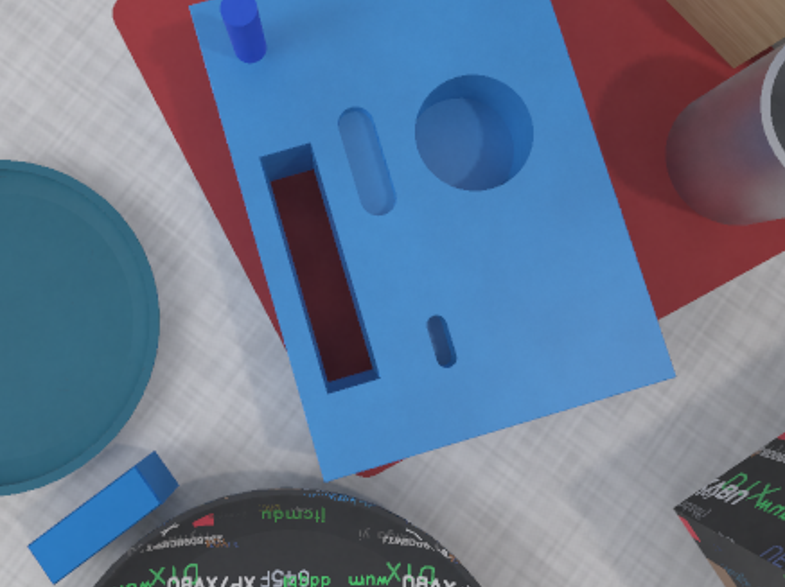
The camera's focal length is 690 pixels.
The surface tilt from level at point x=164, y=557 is 33 deg.
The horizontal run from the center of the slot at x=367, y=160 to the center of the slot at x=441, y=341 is 80 mm.
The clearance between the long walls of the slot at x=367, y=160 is 15 mm.
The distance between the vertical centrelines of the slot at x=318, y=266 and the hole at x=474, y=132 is 85 mm.
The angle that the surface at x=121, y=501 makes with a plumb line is 90 deg.
